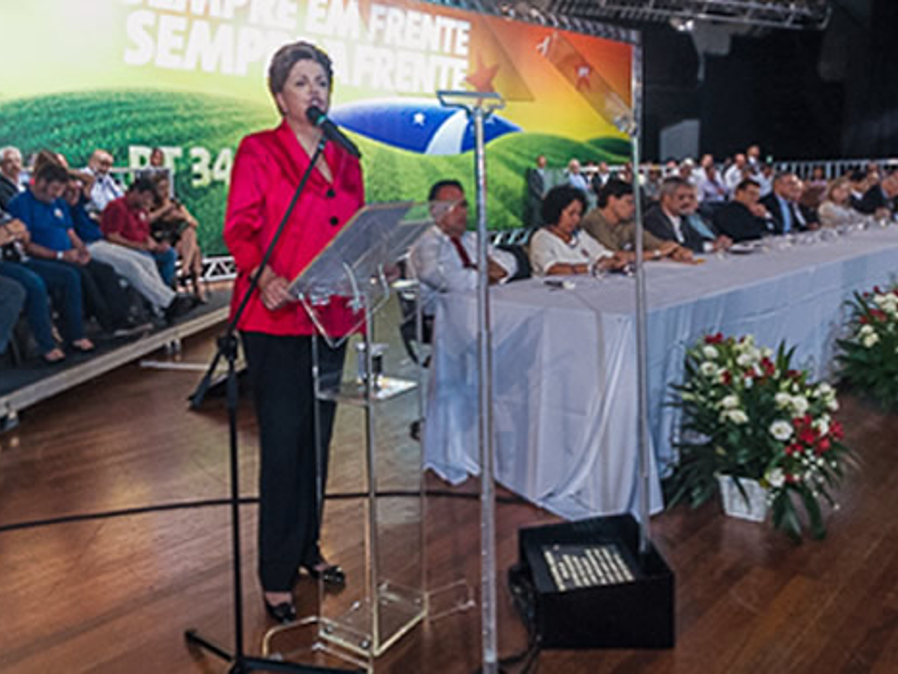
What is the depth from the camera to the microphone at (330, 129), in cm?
171.7
